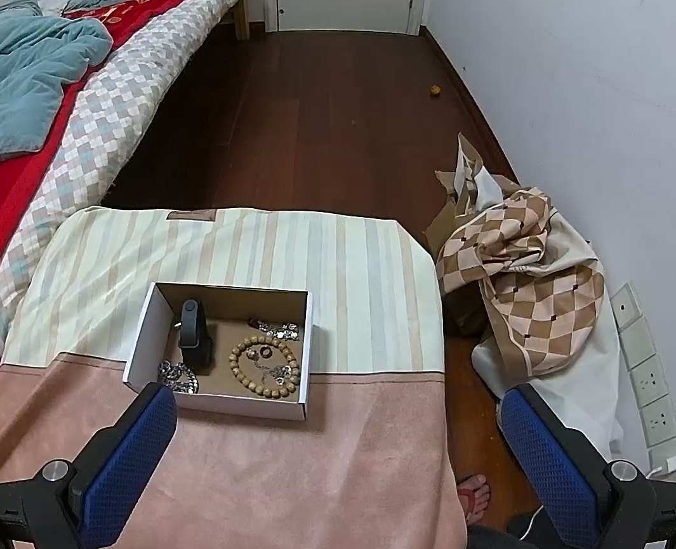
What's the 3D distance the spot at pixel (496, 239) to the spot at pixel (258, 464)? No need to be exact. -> 0.61 metres
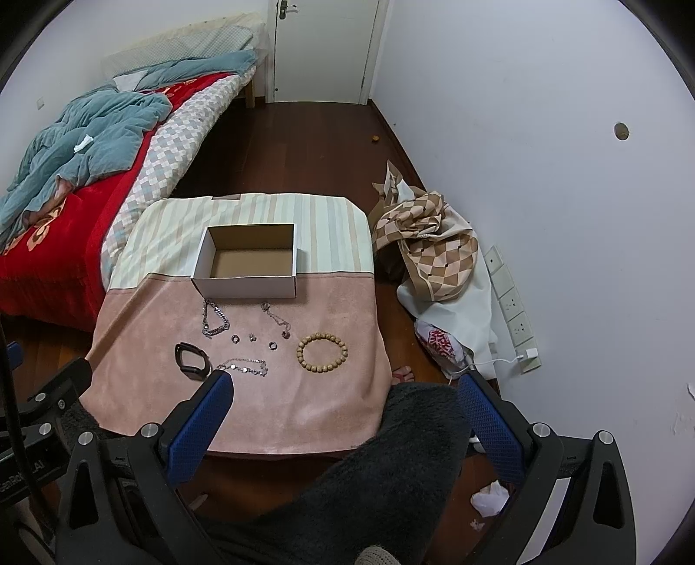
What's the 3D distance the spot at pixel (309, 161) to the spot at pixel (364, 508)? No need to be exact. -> 1.61 metres
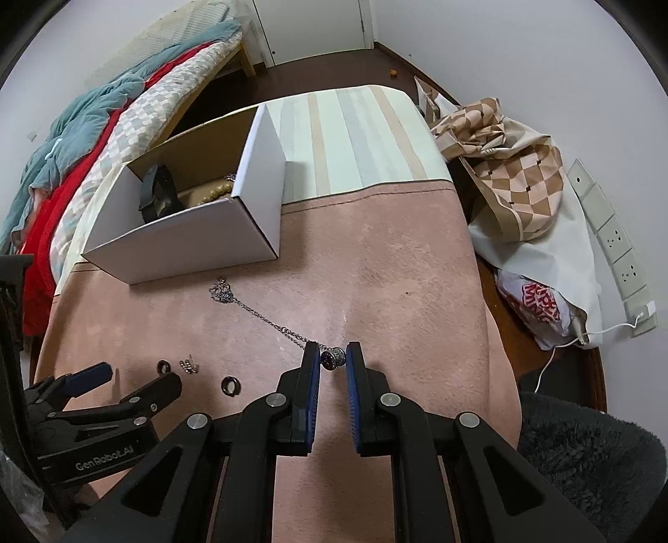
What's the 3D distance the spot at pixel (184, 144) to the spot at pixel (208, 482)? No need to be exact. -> 0.27 metres
